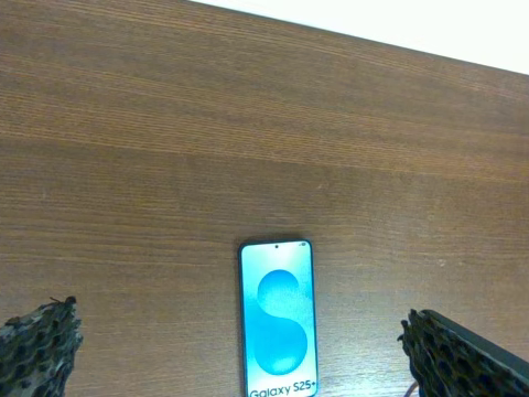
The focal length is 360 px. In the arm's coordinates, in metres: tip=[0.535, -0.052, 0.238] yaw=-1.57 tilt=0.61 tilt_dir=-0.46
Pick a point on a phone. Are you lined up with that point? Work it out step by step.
Phone: at (276, 264)
Spot straight below the gripper: (168, 255)
Gap right in the image ≈ 0.102 m
Gap up in the image ≈ -0.008 m
Image right, in the arm's axes = (cos(yaw), sin(yaw)) = (cos(-1.57), sin(-1.57)) = (0.001, -1.000)
Image up, in the arm's axes = (-sin(yaw), cos(yaw)) = (1.000, 0.001)
Move = gap right × image right + gap up × image up = 0.102 × (0.001, -1.000) + (-0.008) × (1.000, 0.001) = (-0.008, -0.102) m
Target = tip + move = (0.535, -0.052) + (-0.008, -0.102) = (0.527, -0.154) m
Distance to move = √((-0.008)² + (-0.102)²) = 0.102 m
Lined up (within 0.02 m)? 0.102 ≥ 0.02, so no
